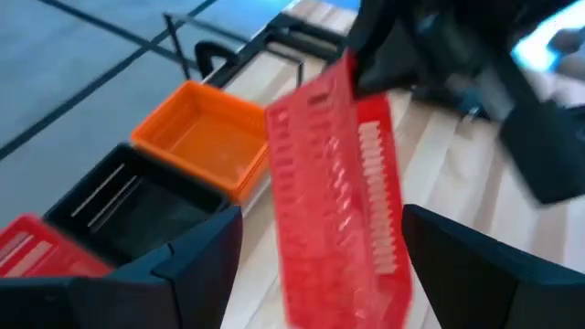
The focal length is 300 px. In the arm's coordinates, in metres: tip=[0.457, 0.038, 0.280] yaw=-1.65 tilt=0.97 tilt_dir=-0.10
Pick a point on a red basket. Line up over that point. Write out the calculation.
Red basket: pixel (335, 184)
Where the gripper would land: (312, 264)
Offset right in the picture ≈ 0.010 m
Offset up in the picture ≈ 0.030 m
Picture right, in the arm's axes = (cos(yaw), sin(yaw)) = (cos(-1.65), sin(-1.65)) = (-0.079, -0.997)
Picture up, in the arm's axes = (-sin(yaw), cos(yaw)) = (0.997, -0.079)
Move = offset right × picture right + offset up × picture up = 0.010 × (-0.079, -0.997) + 0.030 × (0.997, -0.079) = (0.029, -0.012) m
Goal = tip + move = (0.457, 0.038) + (0.029, -0.012) = (0.486, 0.026) m
Distance to move = √(0.029² + (-0.012)²) = 0.031 m
Already lined up (within 0.02 m)? 0.031 ≥ 0.02, so no
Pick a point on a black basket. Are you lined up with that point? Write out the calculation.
Black basket: pixel (137, 202)
Where the gripper would land: (312, 264)
Offset right in the picture ≈ -0.201 m
Offset up in the picture ≈ 0.127 m
Picture right, in the arm's axes = (cos(yaw), sin(yaw)) = (cos(-1.65), sin(-1.65)) = (-0.079, -0.997)
Picture up, in the arm's axes = (-sin(yaw), cos(yaw)) = (0.997, -0.079)
Move = offset right × picture right + offset up × picture up = -0.201 × (-0.079, -0.997) + 0.127 × (0.997, -0.079) = (0.142, 0.190) m
Goal = tip + move = (0.457, 0.038) + (0.142, 0.190) = (0.599, 0.228) m
Distance to move = √(0.142² + 0.190²) = 0.237 m
Lined up (within 0.02 m)? 0.237 ≥ 0.02, so no
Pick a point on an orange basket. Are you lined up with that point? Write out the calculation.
Orange basket: pixel (202, 132)
Where the gripper would land: (312, 264)
Offset right in the picture ≈ -0.137 m
Offset up in the picture ≈ 0.232 m
Picture right, in the arm's axes = (cos(yaw), sin(yaw)) = (cos(-1.65), sin(-1.65)) = (-0.079, -0.997)
Picture up, in the arm's axes = (-sin(yaw), cos(yaw)) = (0.997, -0.079)
Move = offset right × picture right + offset up × picture up = -0.137 × (-0.079, -0.997) + 0.232 × (0.997, -0.079) = (0.242, 0.118) m
Goal = tip + move = (0.457, 0.038) + (0.242, 0.118) = (0.699, 0.156) m
Distance to move = √(0.242² + 0.118²) = 0.269 m
Lined up (within 0.02 m)? 0.269 ≥ 0.02, so no
